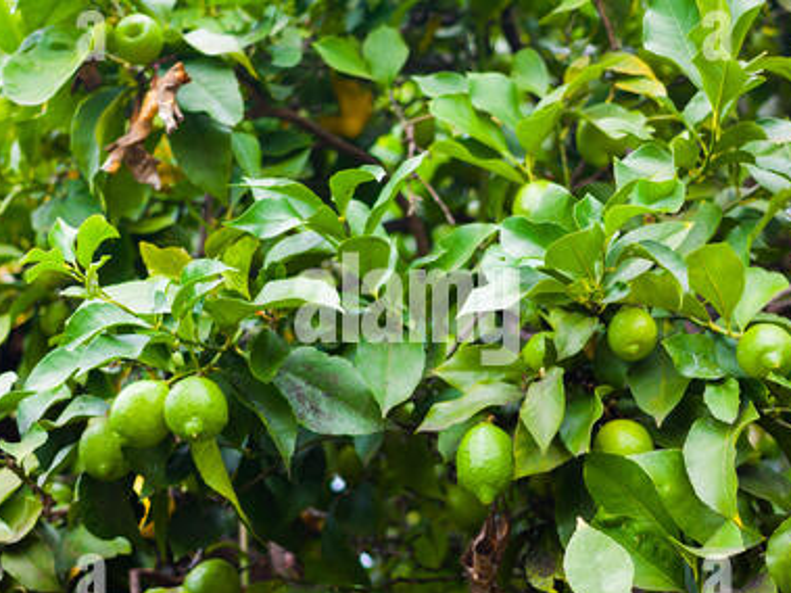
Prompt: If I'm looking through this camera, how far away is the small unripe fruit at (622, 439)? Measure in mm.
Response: 1116

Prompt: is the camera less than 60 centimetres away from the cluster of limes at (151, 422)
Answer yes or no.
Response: no

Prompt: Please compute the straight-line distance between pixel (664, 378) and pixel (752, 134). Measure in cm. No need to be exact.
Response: 23

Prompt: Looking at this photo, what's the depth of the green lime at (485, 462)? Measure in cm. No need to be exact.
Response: 110

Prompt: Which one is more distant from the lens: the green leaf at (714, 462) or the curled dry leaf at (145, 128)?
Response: curled dry leaf

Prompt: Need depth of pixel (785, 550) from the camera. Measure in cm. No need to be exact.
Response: 107

